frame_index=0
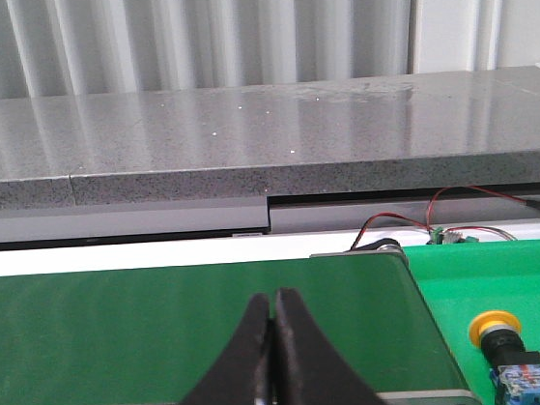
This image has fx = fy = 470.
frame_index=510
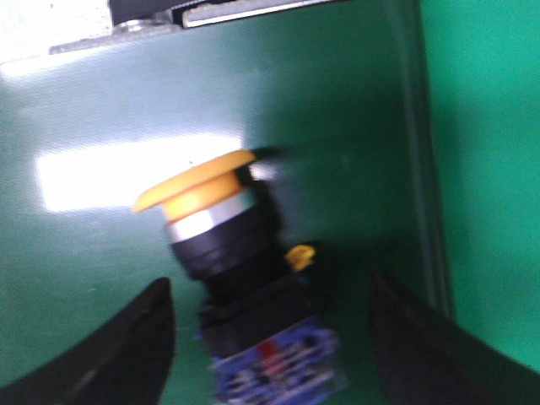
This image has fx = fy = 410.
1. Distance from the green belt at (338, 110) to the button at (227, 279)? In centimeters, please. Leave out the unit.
6.9
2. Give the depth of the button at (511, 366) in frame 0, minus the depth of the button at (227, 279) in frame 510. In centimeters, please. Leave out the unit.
19.8
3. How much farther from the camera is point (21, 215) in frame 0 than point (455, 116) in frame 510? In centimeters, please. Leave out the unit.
38.8
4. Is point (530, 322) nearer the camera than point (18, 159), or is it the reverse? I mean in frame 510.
point (18, 159)
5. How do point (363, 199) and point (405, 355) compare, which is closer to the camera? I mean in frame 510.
point (405, 355)
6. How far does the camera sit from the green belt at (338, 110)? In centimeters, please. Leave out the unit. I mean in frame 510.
14.6
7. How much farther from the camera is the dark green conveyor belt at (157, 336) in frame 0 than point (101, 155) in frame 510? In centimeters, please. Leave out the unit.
16.7
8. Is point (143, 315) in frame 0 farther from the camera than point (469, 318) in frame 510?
Yes.
